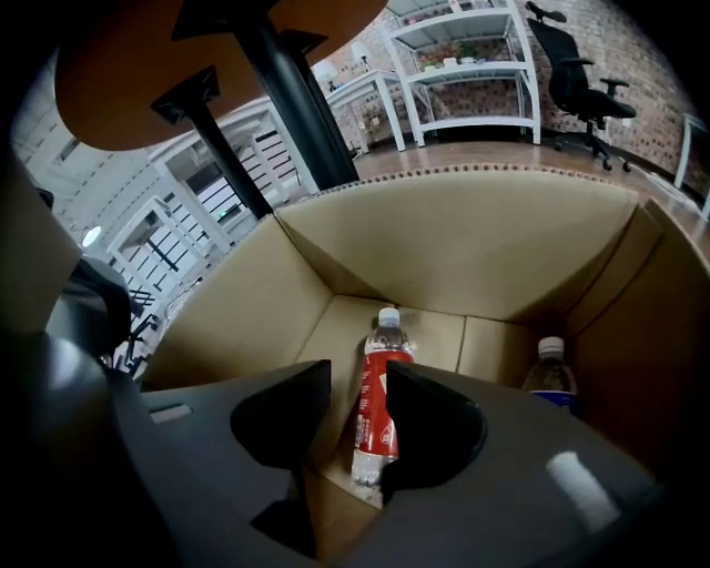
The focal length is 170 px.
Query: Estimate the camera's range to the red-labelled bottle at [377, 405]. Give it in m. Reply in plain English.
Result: 0.144m, roughly.
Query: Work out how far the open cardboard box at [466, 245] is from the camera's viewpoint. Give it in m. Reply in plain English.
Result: I'd say 0.138m.
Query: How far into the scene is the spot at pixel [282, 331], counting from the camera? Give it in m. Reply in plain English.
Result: It's 0.254m away.
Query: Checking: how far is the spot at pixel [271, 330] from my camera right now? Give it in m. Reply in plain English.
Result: Around 0.237m.
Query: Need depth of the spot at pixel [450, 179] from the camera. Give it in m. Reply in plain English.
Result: 0.105m.
